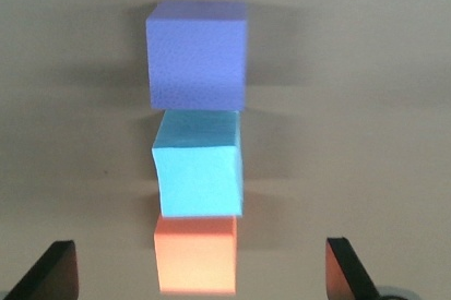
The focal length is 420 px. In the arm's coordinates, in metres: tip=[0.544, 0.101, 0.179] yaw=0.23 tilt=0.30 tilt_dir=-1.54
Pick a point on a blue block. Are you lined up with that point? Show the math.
Blue block: at (197, 150)
Spot straight below the gripper: (222, 109)
Error right in the picture ≈ -0.018 m
Error up in the picture ≈ -0.030 m
Picture right, in the arm's axes = (cos(yaw), sin(yaw)) = (cos(0.23), sin(0.23)) = (0.974, 0.228)
Picture up, in the arm's axes = (-sin(yaw), cos(yaw)) = (-0.228, 0.974)
Move = error right · picture right + error up · picture up = -0.018 · (0.974, 0.228) + (-0.030) · (-0.228, 0.974) = (-0.011, -0.033) m
New position = tip + move = (0.544, 0.101) + (-0.011, -0.033) = (0.533, 0.068) m
Distance to move = √((-0.011)² + (-0.033)²) = 0.035 m
Lined up (within 0.02 m)? 0.035 ≥ 0.02, so no
